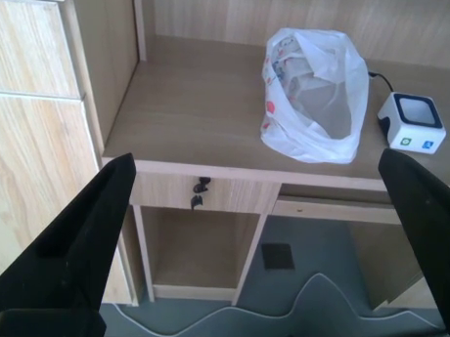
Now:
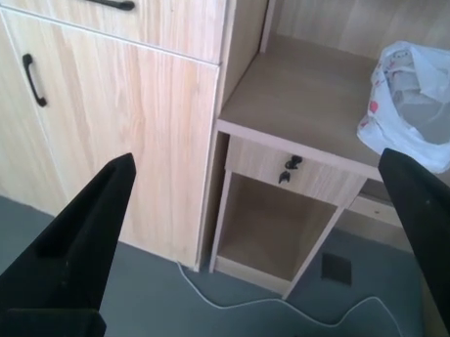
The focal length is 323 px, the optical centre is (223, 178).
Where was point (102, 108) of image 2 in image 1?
out of view
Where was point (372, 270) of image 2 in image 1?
[309, 248]
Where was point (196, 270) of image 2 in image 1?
[135, 304]
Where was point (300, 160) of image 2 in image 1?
[209, 180]
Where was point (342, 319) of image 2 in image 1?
[293, 307]
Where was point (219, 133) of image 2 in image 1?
hidden
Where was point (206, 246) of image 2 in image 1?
[139, 280]
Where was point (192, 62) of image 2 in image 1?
[46, 100]
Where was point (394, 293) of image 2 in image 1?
[334, 264]
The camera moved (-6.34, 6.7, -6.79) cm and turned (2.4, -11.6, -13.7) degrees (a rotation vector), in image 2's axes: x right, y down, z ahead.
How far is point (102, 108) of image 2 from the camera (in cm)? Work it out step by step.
In image 1: out of view, so can't triangulate
Estimated depth ≈ 66.4 cm
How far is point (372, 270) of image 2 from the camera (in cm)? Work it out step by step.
In image 1: (309, 248)
Lens distortion: small
With the camera's turn undone = (309, 248) rotated by (-2.4, 11.6, 13.7) degrees = (362, 296)
Parallax in y = 296 - 270 = 26 px
Pixels from centre = 296 - 178 = 118 px
Depth = (focal length × move down - pixels from centre × move ahead) / parallax = (323 × 6.7 - 118 × (-6.79)) / 26 = (2164.1 - (-801.22)) / 26 = 2965.32 / 26 = 114.1 cm
